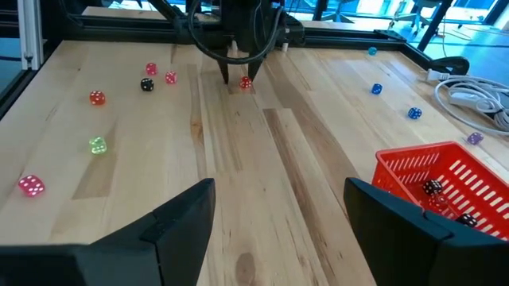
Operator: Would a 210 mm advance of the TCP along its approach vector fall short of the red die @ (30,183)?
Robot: No
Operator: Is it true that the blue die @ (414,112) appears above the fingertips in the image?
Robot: Yes.
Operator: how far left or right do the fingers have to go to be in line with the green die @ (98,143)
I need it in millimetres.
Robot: From here, 186 mm left.
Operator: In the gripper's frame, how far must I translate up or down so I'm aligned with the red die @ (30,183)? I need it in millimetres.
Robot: Go 59 mm down.
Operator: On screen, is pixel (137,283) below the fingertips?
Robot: Yes.
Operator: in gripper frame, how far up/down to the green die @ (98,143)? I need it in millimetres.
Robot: Shift 42 mm down.
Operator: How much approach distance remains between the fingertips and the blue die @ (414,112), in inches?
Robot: 12.0 in ahead.
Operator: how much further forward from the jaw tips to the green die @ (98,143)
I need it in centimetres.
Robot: About 16.2 cm along the axis.
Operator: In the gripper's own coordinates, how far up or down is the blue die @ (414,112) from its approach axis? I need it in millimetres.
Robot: Shift 43 mm down.
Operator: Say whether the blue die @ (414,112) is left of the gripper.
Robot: No
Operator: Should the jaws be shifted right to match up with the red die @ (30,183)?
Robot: No
